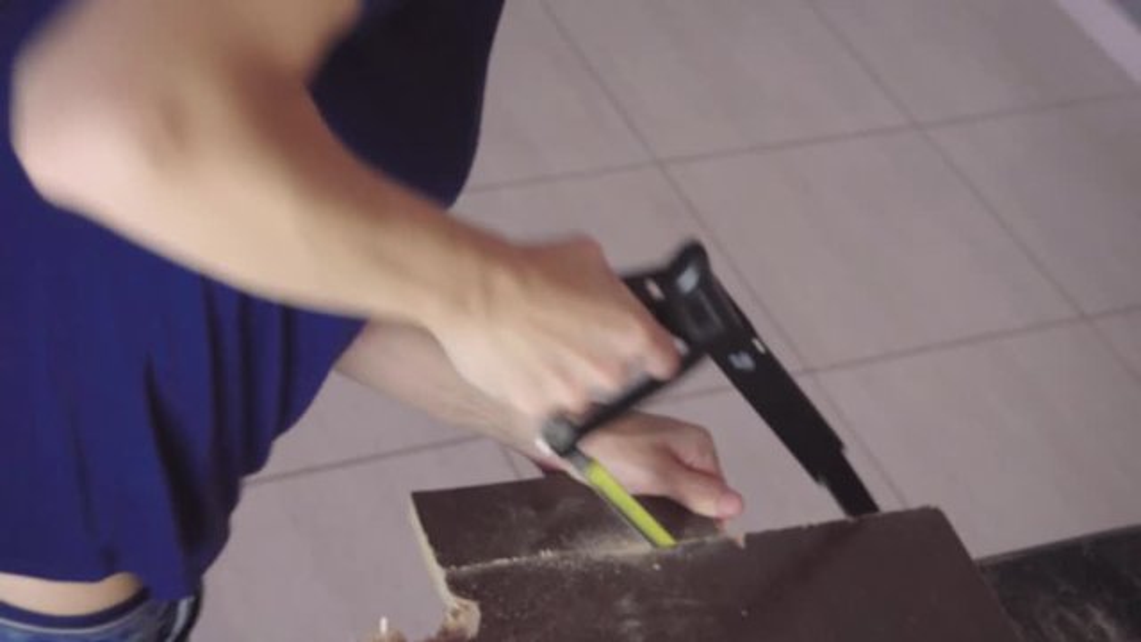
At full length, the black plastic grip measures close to 12.0 centimetres.
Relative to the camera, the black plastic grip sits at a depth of 118.5 centimetres.
